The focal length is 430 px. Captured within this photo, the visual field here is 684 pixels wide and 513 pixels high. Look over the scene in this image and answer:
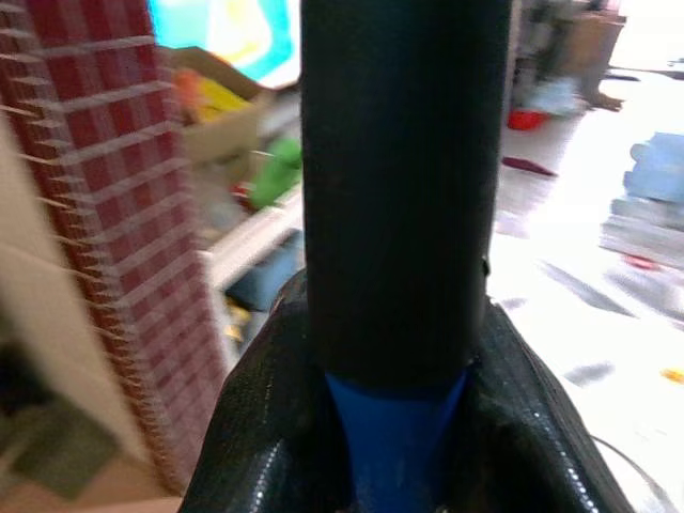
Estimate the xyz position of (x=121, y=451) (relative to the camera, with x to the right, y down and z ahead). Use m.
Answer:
(-0.456, 0.416, 0.891)

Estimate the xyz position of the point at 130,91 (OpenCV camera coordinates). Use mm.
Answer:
(-232, -179, 474)

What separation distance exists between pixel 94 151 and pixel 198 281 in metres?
0.274

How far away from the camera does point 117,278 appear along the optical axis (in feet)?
1.739

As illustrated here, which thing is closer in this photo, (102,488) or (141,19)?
(141,19)

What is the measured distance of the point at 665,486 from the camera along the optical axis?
2.688ft

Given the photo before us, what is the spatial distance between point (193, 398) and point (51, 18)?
23.71 inches

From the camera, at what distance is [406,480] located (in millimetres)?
62

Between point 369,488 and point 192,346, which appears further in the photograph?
point 192,346

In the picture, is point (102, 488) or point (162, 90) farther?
point (102, 488)

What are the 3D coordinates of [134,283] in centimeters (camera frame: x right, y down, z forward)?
(-26.8, 4.1, 55.7)

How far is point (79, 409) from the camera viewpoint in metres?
0.899

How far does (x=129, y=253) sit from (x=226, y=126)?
1.490ft

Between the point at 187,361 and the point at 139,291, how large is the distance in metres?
0.195

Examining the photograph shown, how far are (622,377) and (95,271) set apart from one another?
3.663 feet

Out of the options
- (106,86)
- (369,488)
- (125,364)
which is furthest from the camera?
(125,364)

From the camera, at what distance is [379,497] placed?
2.47 inches

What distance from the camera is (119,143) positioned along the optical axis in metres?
0.480

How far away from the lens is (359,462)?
6.2 cm

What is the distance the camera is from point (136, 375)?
622 millimetres

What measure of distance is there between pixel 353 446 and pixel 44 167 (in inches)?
19.75

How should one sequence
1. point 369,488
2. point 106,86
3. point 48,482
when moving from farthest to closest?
point 48,482 > point 106,86 > point 369,488

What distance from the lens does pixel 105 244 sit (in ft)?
1.641
